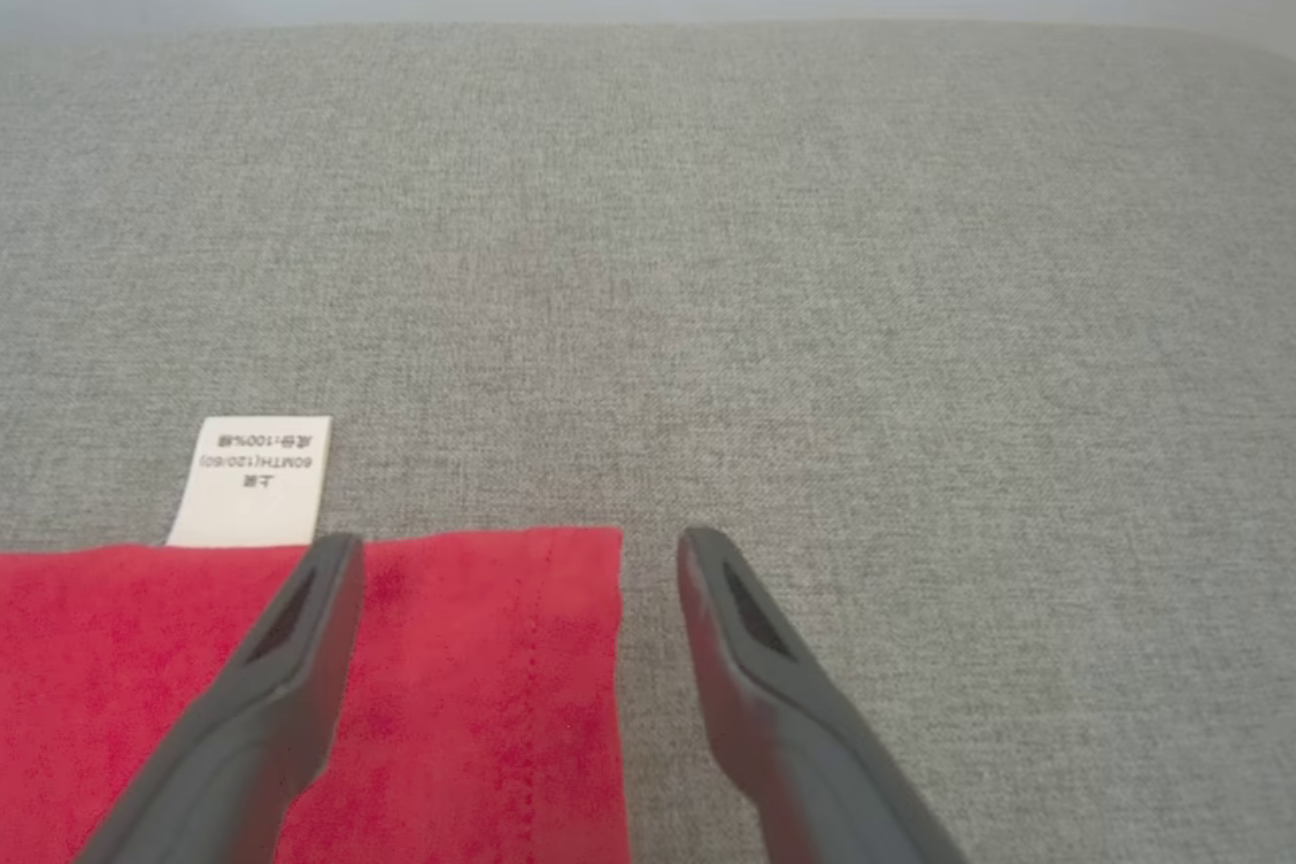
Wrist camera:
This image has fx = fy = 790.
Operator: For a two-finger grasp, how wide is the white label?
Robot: 1.0 in
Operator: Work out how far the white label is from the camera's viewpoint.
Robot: 6.0 in
